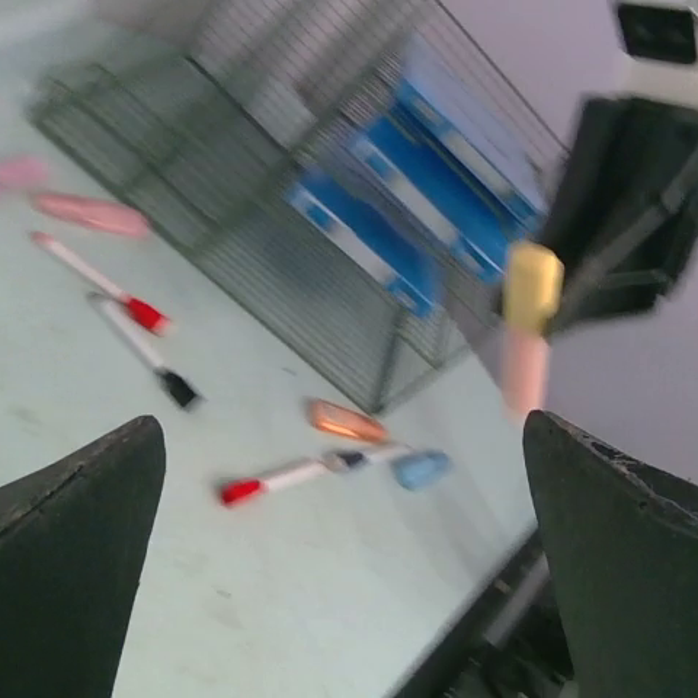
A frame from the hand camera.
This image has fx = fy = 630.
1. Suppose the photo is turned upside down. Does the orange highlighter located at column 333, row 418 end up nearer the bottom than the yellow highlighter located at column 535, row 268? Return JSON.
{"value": "no"}
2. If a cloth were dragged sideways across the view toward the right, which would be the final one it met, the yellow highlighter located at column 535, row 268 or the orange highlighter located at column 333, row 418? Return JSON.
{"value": "the yellow highlighter"}
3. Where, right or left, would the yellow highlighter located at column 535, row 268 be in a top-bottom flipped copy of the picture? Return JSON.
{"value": "right"}
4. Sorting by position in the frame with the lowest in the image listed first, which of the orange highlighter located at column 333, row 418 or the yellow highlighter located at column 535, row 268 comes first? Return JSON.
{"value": "the orange highlighter"}
